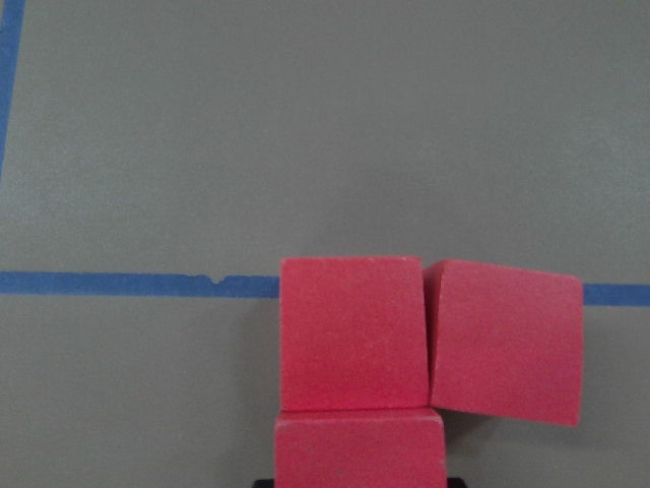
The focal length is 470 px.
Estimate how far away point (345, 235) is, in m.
0.214
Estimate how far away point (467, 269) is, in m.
0.165
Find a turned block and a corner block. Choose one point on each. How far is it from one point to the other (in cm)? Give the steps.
Turned block: at (505, 341), depth ≈ 16.2 cm
Corner block: at (352, 329), depth ≈ 16.1 cm
Gap in the image plane ≈ 5.3 cm
Depth gap = 16.2 - 16.1 = 0.1 cm
Total distance = sqrt(gap in the image plane^2 + depth gap^2) = sqrt(5.3^2 + 0.1^2) = 5.3 cm
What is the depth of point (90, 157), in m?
0.215
